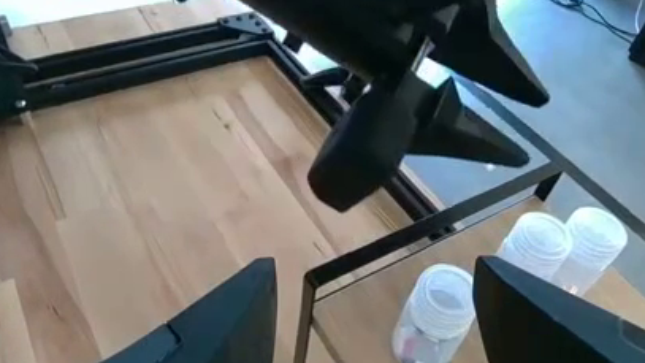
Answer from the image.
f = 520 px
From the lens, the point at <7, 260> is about 46.1 centimetres away.
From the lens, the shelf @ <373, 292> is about 30.8 centimetres away.
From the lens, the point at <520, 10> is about 278.3 centimetres away.
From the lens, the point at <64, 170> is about 53.9 centimetres away.
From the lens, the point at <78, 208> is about 50.9 centimetres away.
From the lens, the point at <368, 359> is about 27.8 centimetres away.
